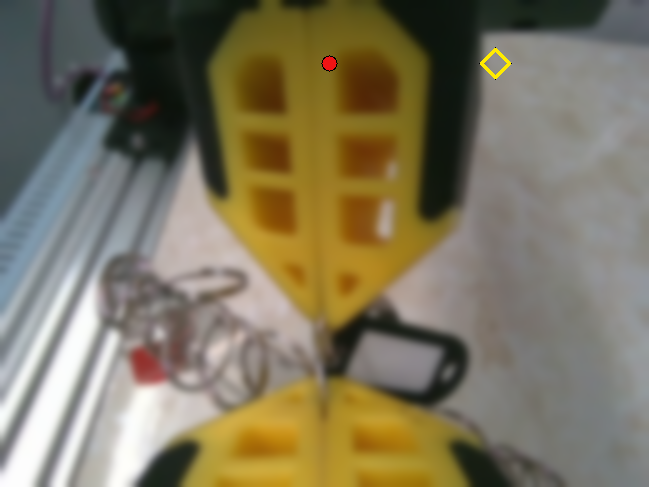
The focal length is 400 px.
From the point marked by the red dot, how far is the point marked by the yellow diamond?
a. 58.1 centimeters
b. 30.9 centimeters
a

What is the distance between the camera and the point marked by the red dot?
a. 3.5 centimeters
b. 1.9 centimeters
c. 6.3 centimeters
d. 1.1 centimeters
c

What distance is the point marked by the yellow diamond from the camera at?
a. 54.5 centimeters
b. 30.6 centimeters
a

